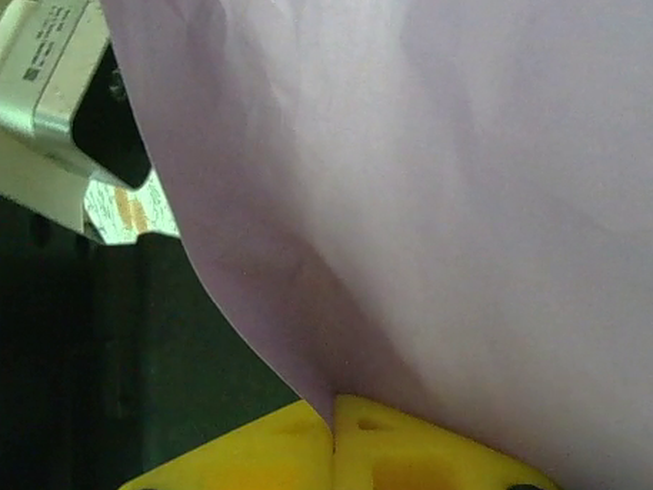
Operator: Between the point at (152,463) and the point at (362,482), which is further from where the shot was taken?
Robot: I think the point at (152,463).
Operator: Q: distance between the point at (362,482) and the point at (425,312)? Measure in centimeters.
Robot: My estimate is 3.1 centimetres.
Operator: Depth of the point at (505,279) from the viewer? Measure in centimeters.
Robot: I'd estimate 7.9 centimetres.
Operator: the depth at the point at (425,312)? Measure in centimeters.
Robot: About 8.9 centimetres from the camera.
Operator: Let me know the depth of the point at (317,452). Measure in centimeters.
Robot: The camera is 7.3 centimetres from the point at (317,452).
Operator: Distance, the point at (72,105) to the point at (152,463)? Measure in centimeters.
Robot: Roughly 7.8 centimetres in a straight line.
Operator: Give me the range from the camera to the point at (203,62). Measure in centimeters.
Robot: Depth: 11.2 centimetres.
